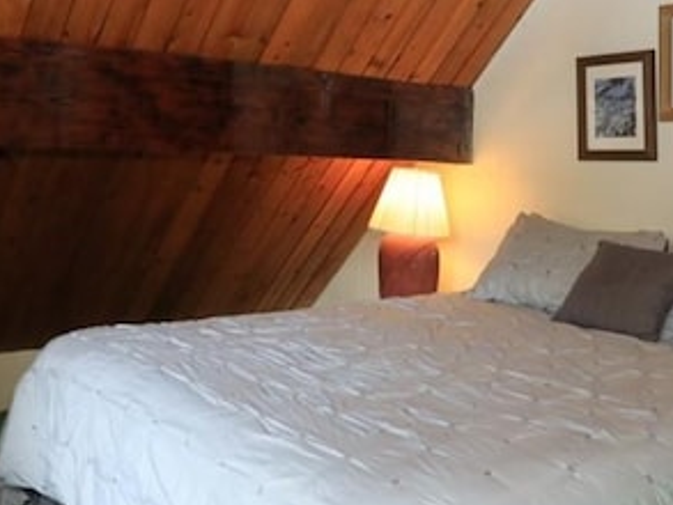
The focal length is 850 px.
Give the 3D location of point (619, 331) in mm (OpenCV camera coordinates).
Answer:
(896, 253, 2683)

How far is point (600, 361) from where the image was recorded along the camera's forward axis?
2.32m

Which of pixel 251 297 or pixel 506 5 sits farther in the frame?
pixel 251 297

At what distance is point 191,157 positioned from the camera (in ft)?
11.7

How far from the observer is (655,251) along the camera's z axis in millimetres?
2816

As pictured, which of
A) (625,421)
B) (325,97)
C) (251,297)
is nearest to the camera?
(625,421)

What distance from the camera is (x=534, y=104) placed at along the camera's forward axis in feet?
12.2

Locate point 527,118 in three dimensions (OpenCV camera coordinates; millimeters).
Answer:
(824, -572, 3752)

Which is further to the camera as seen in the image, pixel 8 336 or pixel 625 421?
pixel 8 336

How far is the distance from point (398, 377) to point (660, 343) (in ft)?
3.10

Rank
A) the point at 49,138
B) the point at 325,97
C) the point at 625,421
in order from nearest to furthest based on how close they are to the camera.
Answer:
the point at 625,421, the point at 49,138, the point at 325,97

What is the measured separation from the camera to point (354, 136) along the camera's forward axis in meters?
3.67

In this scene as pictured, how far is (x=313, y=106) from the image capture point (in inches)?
139

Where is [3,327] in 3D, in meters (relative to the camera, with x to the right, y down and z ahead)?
(-1.56, 0.35, 4.00)

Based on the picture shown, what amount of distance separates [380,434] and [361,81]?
2.29m

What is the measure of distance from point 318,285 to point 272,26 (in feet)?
6.31

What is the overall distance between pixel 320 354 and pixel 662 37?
5.95 ft

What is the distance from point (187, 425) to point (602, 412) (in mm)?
897

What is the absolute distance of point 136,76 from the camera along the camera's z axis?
308cm

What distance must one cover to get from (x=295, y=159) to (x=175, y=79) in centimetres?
83

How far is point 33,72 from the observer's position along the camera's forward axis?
288cm

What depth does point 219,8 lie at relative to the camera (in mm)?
3049

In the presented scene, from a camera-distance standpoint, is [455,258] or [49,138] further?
[455,258]
